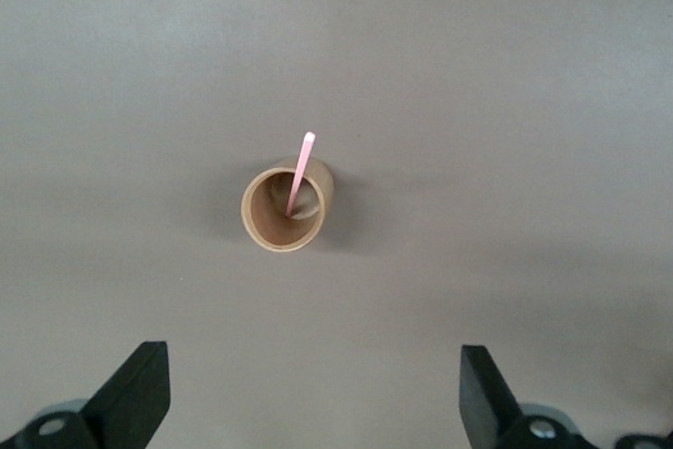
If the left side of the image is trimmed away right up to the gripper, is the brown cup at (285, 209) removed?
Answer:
yes
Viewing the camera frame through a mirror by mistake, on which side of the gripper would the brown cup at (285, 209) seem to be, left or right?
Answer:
right
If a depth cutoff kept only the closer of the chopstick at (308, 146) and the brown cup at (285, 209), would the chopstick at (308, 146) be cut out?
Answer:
no
